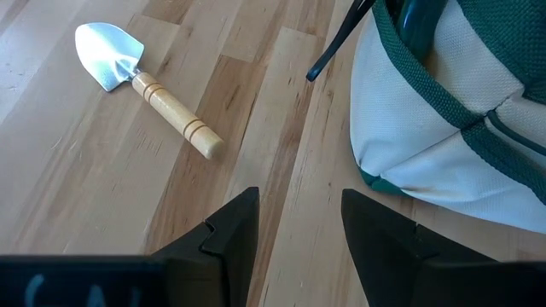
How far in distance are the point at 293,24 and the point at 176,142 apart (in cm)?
16.2

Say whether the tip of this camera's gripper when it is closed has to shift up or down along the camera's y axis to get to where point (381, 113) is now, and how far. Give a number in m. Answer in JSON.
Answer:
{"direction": "up", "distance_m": 0.044}

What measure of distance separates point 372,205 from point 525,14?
0.08 metres

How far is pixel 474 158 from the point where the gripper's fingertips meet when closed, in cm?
8.9

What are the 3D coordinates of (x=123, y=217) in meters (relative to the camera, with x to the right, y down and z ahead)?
(-0.110, 0.044, 0.199)

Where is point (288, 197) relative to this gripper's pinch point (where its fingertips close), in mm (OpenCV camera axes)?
(1, 12, 104)

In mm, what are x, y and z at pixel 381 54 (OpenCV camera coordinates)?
(56, -53, 143)

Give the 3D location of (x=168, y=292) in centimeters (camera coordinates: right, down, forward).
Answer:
(-1.4, 1.8, 3.6)

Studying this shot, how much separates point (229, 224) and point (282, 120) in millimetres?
169

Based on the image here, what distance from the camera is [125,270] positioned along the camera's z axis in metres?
0.04

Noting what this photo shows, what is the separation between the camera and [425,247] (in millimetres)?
63

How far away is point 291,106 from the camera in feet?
0.79

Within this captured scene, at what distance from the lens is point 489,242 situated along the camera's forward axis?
0.701 ft

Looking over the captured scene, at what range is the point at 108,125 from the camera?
221 millimetres

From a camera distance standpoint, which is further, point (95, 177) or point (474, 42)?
point (95, 177)

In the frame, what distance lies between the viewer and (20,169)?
0.20 meters

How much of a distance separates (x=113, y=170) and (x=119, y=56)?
0.317ft

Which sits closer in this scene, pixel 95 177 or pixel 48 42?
pixel 95 177

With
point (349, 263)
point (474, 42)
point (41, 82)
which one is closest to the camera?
point (474, 42)

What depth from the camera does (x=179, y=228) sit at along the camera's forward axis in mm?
199

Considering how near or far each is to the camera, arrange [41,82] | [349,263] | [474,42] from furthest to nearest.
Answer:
[41,82] > [349,263] > [474,42]

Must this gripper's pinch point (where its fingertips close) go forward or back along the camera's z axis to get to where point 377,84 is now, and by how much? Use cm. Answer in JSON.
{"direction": "forward", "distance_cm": 4.5}

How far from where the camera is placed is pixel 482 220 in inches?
8.61

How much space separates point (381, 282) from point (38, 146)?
254 mm

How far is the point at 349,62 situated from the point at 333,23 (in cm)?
4.9

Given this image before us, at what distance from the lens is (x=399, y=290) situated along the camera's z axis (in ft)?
0.22
